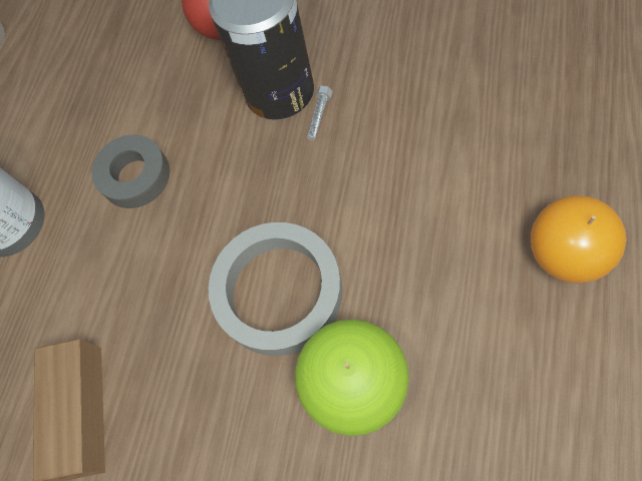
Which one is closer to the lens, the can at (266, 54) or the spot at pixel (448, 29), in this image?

the can at (266, 54)

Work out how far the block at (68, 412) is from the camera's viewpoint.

about 422 mm

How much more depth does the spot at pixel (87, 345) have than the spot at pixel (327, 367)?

about 75 mm

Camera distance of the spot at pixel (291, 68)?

about 479 mm

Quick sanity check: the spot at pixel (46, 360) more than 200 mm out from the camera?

yes

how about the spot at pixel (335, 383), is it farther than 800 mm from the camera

no

